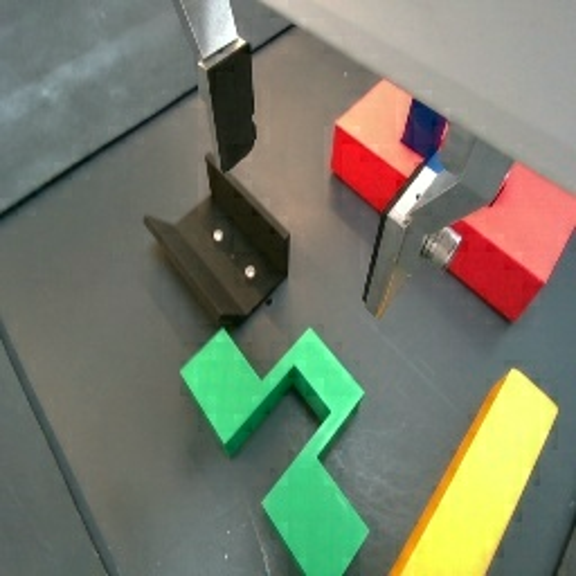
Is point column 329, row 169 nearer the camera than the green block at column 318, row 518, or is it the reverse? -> The green block at column 318, row 518.
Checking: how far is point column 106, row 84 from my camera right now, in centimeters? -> 44.4 cm.
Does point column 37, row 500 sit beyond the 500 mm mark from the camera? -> Nope.
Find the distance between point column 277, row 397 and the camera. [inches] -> 11.7 in.
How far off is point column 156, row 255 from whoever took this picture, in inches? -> 14.8 in.
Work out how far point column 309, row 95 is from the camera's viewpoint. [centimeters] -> 49.8 cm.
